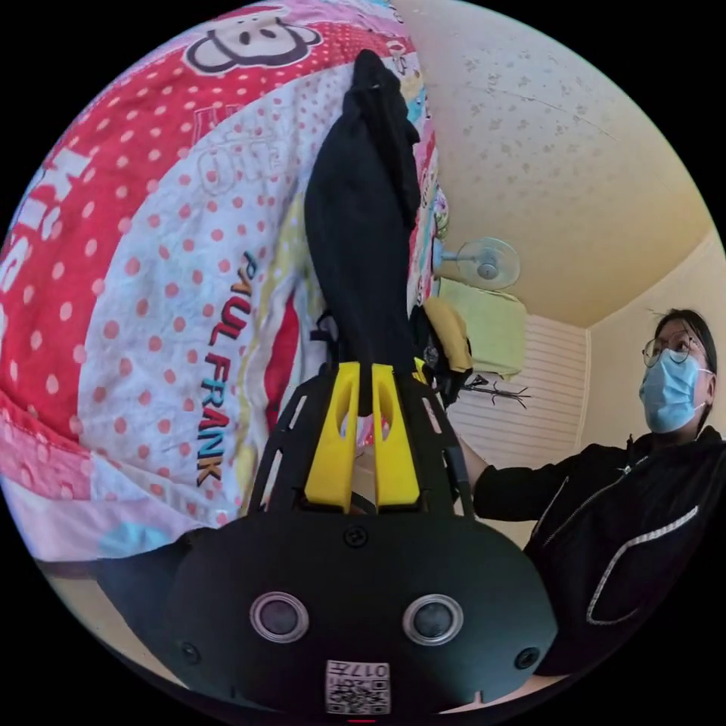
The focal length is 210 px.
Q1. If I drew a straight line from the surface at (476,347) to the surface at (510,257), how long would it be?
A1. 125.1 cm

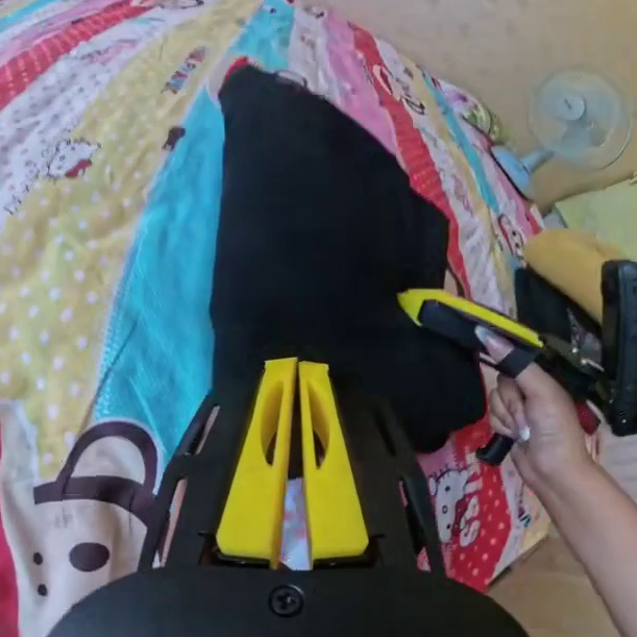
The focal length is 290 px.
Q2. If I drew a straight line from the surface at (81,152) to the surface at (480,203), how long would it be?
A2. 79.5 cm

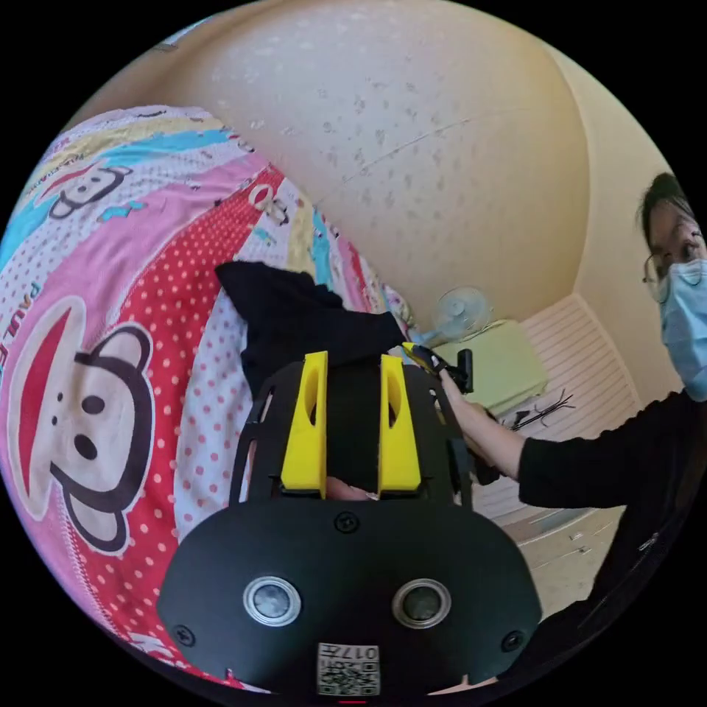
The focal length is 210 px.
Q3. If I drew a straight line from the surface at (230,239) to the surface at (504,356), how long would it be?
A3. 268.0 cm

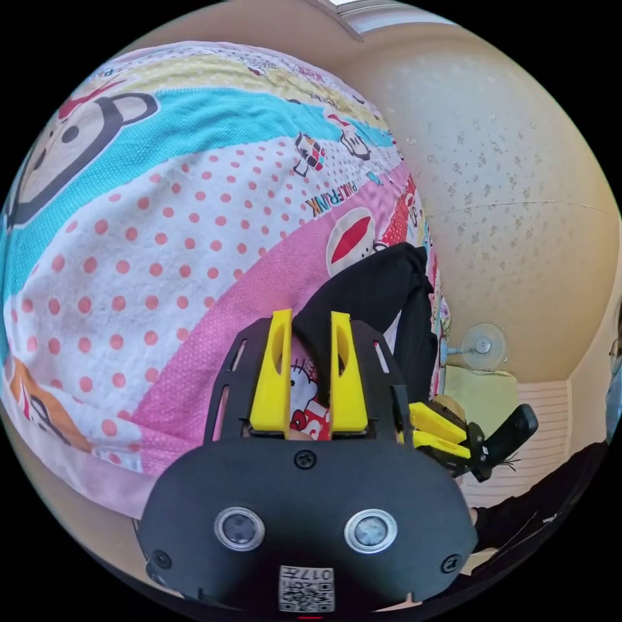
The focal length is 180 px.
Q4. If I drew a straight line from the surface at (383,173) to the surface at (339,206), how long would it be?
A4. 45.0 cm

